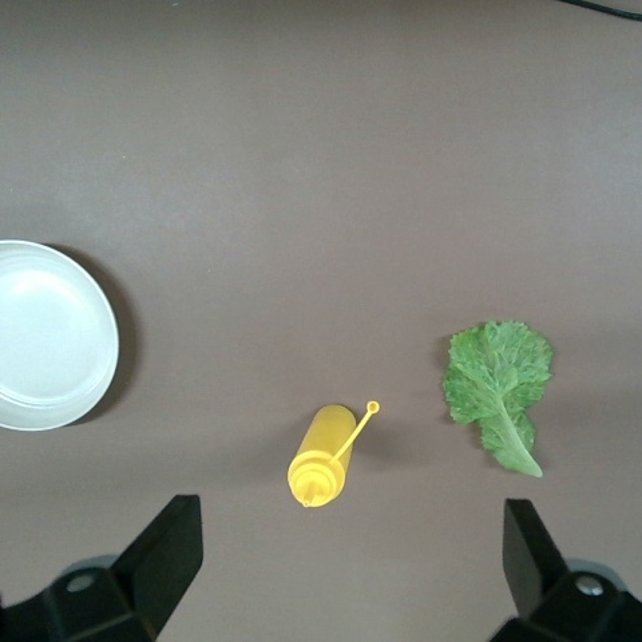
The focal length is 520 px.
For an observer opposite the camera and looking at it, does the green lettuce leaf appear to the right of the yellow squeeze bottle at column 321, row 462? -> no
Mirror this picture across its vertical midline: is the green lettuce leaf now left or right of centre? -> left
